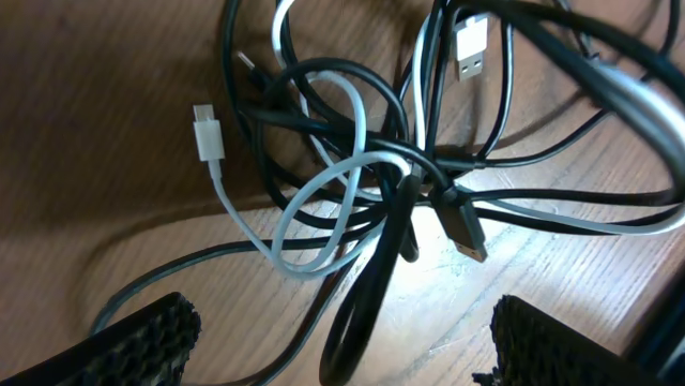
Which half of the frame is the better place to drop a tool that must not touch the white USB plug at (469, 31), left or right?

left

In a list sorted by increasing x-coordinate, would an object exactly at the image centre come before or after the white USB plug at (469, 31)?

before

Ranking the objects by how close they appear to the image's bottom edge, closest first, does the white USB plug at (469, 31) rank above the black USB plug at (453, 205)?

no

